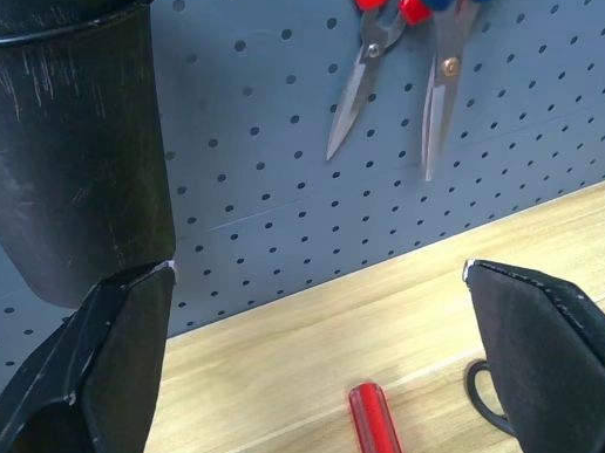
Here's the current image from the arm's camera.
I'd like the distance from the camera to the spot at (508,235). 41.0 cm.
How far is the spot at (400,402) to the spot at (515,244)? 18.1 cm.
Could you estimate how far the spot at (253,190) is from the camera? 29.4 cm.
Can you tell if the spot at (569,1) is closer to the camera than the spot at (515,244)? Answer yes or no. Yes.
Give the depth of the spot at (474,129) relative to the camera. 33.7 cm.
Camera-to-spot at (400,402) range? 31.0 cm.
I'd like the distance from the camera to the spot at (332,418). 30.4 cm.
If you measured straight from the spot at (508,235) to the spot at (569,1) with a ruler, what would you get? 18.9 cm.
